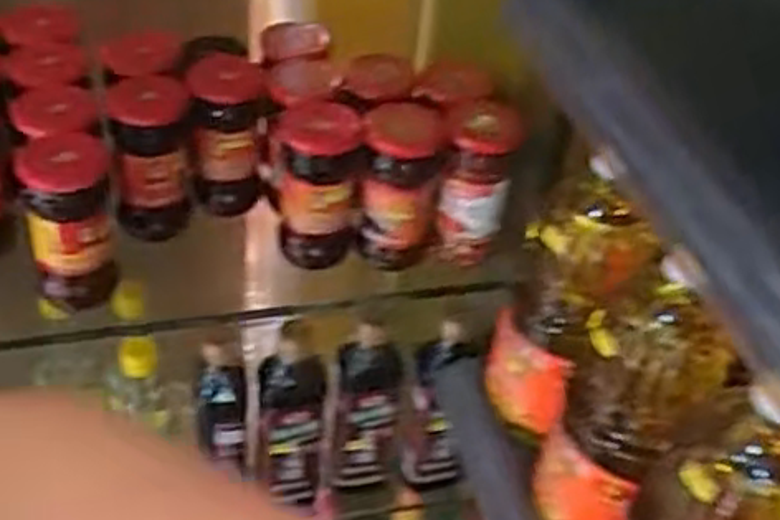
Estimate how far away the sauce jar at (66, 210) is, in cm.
78.0
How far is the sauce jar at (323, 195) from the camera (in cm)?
84.6
